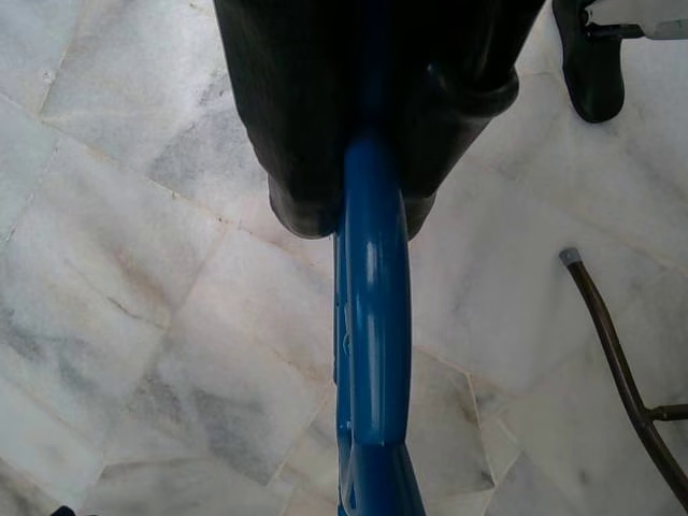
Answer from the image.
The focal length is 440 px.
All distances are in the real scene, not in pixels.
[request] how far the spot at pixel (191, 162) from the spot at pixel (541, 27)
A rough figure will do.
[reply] ~0.54 m
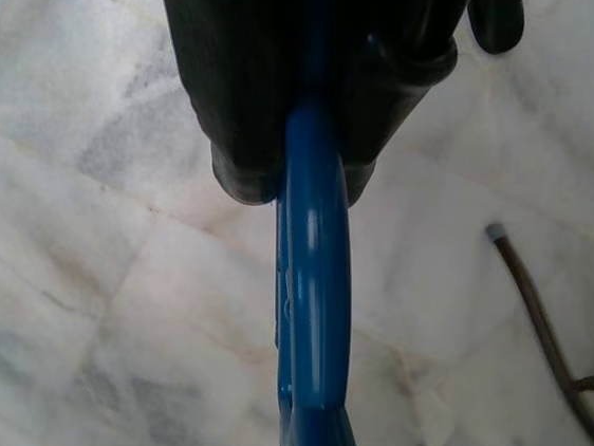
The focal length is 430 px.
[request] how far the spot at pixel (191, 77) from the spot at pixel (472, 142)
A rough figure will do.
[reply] ~0.67 m
